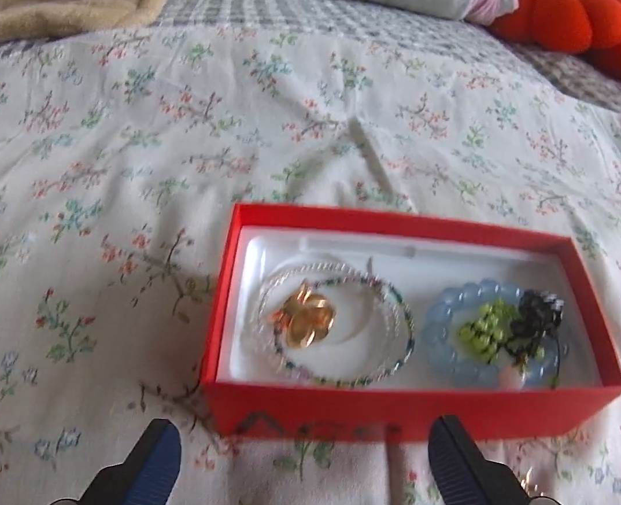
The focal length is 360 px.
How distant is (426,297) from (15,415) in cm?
20.4

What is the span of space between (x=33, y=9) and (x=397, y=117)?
462mm

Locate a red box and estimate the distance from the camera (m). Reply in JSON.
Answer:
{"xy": [399, 411], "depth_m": 0.149}

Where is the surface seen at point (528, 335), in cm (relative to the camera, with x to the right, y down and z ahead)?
(9.5, 3.4, 16.5)

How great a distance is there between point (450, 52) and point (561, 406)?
45.1 cm

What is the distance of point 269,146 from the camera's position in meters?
0.350

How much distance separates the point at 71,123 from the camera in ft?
1.173

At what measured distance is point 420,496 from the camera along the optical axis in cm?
16.2

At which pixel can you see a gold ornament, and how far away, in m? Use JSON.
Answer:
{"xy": [307, 315], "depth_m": 0.173}

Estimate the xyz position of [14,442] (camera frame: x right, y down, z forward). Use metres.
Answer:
(-0.136, 0.082, 0.145)

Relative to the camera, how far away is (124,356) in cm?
18.8

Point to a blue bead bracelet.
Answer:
(457, 320)

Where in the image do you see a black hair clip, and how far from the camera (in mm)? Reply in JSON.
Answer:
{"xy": [535, 314], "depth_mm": 170}

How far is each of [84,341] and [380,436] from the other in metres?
0.151

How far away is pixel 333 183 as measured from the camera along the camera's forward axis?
0.985 ft

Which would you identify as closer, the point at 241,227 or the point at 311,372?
the point at 311,372

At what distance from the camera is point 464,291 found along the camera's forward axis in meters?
0.188

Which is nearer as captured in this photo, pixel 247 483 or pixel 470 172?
pixel 247 483

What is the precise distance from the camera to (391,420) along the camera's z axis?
15.6 centimetres

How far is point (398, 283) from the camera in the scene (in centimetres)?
19.8

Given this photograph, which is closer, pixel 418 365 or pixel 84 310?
pixel 418 365
